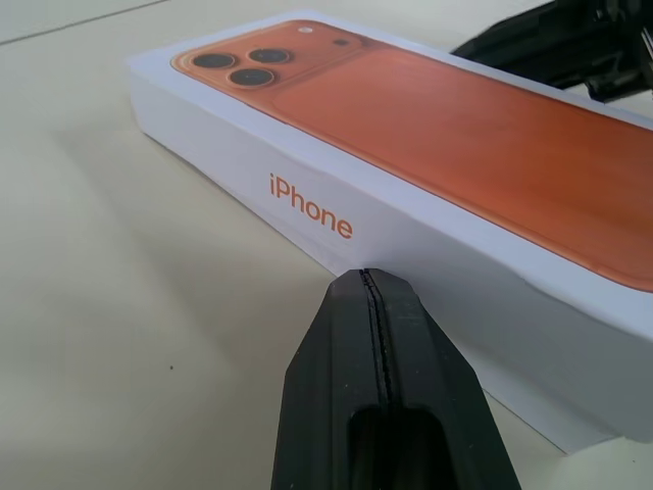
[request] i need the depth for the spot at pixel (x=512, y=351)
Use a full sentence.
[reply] The camera is separated from the spot at pixel (x=512, y=351) by 8.4 centimetres.
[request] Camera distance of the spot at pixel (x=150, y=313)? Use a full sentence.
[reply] The distance from the camera to the spot at pixel (x=150, y=313) is 10.4 centimetres.
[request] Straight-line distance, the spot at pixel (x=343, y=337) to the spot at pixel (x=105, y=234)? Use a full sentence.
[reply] The actual distance between the spot at pixel (x=343, y=337) and the spot at pixel (x=105, y=234) is close to 8.7 centimetres.
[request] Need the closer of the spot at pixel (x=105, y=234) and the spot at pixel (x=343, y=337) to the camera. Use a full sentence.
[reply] Depth-wise, of the spot at pixel (x=105, y=234) and the spot at pixel (x=343, y=337), the nearer is the spot at pixel (x=343, y=337).
